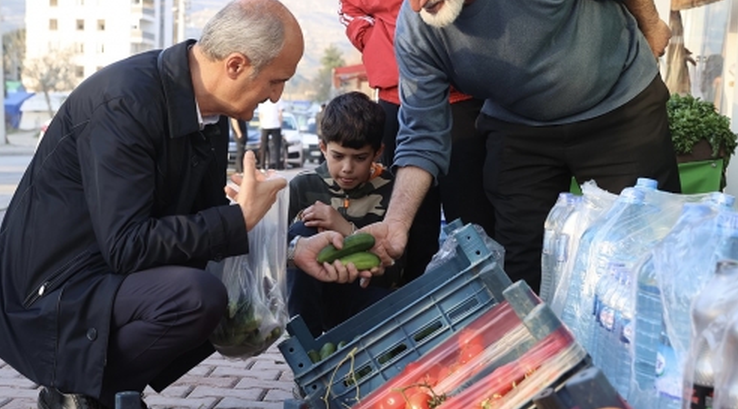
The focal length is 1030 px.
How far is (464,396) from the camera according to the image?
2.55 m

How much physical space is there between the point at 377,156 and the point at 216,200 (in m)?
1.08

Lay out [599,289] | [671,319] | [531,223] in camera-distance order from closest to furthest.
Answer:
[671,319], [599,289], [531,223]

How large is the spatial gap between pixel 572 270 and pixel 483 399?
3.50 feet

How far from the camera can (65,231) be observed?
3.66 meters

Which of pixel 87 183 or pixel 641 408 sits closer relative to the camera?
pixel 641 408

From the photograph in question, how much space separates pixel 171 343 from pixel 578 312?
141cm

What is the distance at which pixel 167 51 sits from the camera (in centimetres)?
377

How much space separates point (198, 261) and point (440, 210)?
5.75 ft

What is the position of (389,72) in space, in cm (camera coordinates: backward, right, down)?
(-523, 10, -67)

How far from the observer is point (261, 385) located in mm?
5225

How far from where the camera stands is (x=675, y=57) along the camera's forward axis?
7414 mm

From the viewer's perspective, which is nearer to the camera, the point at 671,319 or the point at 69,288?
the point at 671,319

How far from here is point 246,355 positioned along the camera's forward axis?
13.0 feet

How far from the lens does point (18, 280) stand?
373cm

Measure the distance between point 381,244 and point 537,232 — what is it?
768 millimetres

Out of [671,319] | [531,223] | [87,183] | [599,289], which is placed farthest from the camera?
[531,223]

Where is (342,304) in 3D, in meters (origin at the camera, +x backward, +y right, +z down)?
(-4.63, -0.12, 0.45)

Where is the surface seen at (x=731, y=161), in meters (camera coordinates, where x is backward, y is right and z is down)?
(-6.34, 2.27, -0.27)

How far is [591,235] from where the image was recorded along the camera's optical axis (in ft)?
10.6

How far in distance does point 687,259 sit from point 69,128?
7.57 feet

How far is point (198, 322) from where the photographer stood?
3587 mm

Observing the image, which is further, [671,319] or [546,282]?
[546,282]
